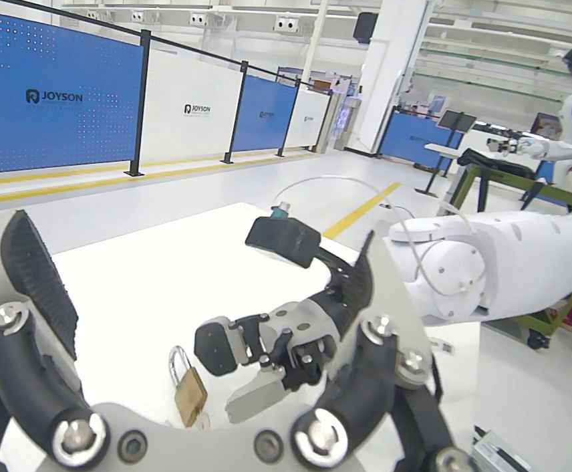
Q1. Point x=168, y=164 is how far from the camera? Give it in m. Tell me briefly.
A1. The camera is separated from point x=168, y=164 by 3.085 meters.

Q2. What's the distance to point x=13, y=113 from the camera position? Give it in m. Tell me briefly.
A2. From the lens, point x=13, y=113 is about 1.569 meters away.

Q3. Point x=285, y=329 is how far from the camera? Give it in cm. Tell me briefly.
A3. The estimated depth of point x=285, y=329 from the camera is 29.8 centimeters.

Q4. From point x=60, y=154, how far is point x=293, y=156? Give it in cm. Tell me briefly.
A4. Going straight from point x=60, y=154 to point x=293, y=156 covers 359.0 centimeters.

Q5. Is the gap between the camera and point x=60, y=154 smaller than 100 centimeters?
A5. No.

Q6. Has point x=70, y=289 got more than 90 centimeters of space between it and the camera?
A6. No.

